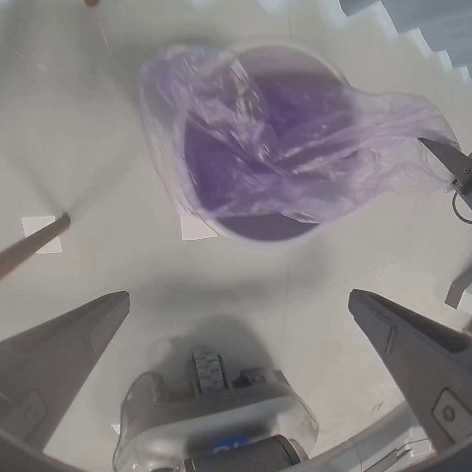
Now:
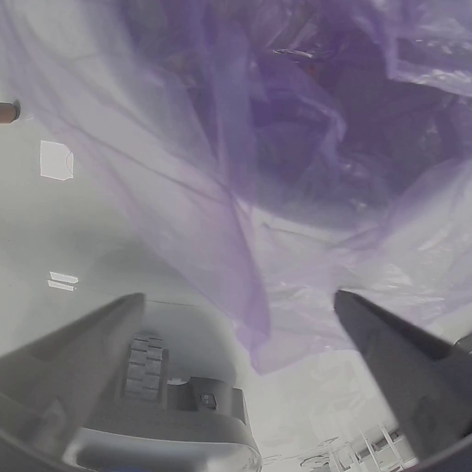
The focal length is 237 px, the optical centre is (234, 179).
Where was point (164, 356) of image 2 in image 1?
[219, 358]
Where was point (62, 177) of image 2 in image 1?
[115, 255]
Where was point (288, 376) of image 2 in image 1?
[313, 351]
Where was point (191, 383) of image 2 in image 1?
[243, 373]
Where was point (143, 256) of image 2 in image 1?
[184, 291]
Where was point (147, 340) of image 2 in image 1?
[203, 350]
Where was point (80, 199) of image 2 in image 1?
[132, 266]
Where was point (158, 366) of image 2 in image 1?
[218, 364]
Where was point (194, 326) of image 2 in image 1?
[231, 329]
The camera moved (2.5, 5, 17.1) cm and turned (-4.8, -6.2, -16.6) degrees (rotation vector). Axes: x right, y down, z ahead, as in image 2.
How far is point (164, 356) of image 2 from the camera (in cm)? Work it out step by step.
Match in image 1: (219, 358)
Lens distortion: too large to triangulate
Depth ~ 33.9 cm
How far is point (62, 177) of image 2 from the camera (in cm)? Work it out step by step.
Match in image 1: (115, 255)
Lens distortion: too large to triangulate
Depth ~ 28.4 cm
